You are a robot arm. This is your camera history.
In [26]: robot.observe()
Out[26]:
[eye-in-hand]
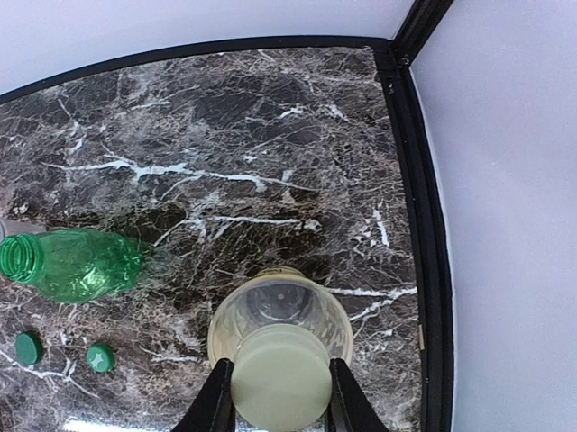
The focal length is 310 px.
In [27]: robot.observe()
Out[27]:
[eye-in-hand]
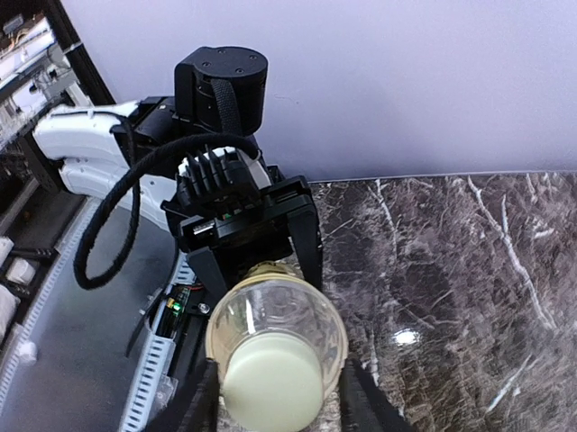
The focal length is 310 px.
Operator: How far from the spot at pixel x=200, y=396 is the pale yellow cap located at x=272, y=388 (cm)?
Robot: Approx. 2.0 cm
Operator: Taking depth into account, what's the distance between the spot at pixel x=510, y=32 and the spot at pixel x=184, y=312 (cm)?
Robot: Approx. 63.0 cm
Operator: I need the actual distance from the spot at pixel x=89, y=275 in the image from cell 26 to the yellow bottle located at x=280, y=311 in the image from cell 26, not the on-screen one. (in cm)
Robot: Approx. 16.2 cm
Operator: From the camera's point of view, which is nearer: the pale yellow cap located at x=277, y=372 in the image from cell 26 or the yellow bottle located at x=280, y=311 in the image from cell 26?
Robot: The pale yellow cap
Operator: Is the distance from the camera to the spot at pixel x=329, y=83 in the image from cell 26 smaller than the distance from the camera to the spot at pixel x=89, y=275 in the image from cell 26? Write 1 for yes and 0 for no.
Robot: 0
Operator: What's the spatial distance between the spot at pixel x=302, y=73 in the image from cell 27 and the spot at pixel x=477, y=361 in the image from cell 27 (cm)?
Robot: Approx. 45.2 cm
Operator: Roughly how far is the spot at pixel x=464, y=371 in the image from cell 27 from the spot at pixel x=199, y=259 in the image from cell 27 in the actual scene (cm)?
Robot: Approx. 30.5 cm
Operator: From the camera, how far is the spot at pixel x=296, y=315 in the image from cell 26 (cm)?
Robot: Approx. 11.2 cm
